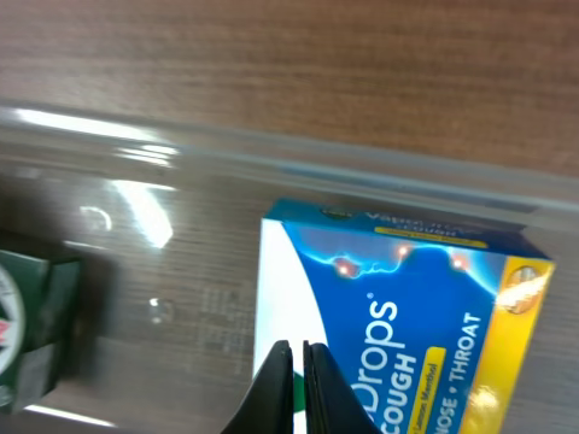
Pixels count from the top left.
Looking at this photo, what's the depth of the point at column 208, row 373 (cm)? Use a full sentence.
The point at column 208, row 373 is at a depth of 17.4 cm.

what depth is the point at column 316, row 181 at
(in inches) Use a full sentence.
The point at column 316, row 181 lies at roughly 6.6 in from the camera.

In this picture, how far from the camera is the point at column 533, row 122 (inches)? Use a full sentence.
In this image, the depth of the point at column 533, row 122 is roughly 6.2 in.

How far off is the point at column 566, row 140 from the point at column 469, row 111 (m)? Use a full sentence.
Going straight from the point at column 469, row 111 to the point at column 566, row 140 covers 0.041 m.

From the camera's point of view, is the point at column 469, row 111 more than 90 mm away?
yep

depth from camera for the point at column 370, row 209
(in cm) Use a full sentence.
In camera coordinates, the point at column 370, row 209 has a depth of 16.5 cm.

